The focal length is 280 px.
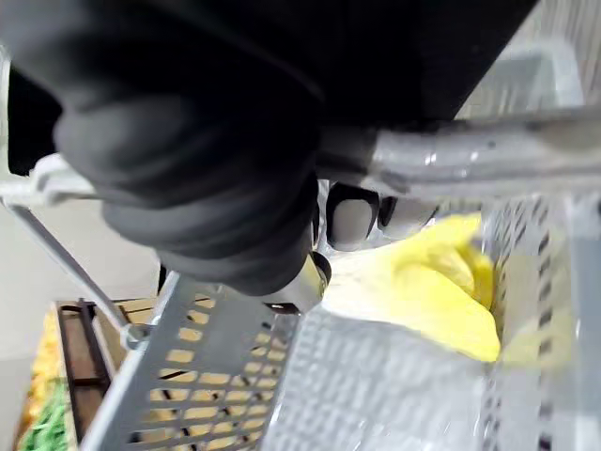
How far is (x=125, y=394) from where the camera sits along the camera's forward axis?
0.193 m

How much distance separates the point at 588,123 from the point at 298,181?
0.053m

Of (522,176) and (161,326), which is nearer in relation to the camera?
(522,176)

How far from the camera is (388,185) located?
64 millimetres

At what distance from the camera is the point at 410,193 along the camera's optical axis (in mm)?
63

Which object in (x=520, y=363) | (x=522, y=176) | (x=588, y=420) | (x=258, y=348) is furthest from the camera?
(x=258, y=348)

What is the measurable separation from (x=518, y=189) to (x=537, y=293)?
0.438 feet

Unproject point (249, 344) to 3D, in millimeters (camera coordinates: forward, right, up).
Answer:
(277, -43, -105)

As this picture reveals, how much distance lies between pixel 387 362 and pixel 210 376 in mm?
170

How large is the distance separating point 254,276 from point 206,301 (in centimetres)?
17.7

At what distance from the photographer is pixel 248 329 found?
27.3 cm

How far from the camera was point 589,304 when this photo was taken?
0.109 metres

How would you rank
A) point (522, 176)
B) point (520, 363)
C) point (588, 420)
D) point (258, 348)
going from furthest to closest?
point (258, 348)
point (520, 363)
point (588, 420)
point (522, 176)

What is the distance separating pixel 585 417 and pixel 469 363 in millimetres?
163

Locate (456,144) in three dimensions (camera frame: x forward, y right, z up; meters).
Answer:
(0.056, 0.032, 0.018)

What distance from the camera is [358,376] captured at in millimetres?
292

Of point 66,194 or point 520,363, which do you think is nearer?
point 66,194

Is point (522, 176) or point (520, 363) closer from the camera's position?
point (522, 176)

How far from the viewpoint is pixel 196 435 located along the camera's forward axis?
0.240 metres

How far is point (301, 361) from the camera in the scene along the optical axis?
1.061 ft

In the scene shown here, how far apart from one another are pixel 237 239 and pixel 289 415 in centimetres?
31.5

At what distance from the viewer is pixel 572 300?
0.114 m

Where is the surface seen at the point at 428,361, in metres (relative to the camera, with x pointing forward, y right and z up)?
(0.264, 0.126, -0.116)
